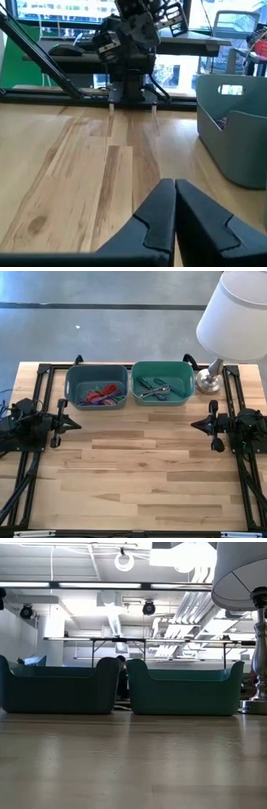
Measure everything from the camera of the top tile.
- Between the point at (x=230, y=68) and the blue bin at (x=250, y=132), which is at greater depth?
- The point at (x=230, y=68), by depth.
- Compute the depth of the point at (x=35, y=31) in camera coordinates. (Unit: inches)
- The point at (x=35, y=31) sits about 135.4 in away.
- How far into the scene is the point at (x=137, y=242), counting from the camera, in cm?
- 6.0 cm or so.
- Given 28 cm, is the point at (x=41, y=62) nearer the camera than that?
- no
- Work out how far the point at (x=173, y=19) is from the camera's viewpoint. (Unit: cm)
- Depth: 52.8 cm.
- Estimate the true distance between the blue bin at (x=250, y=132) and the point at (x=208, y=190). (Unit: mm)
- Looks like 103 mm.
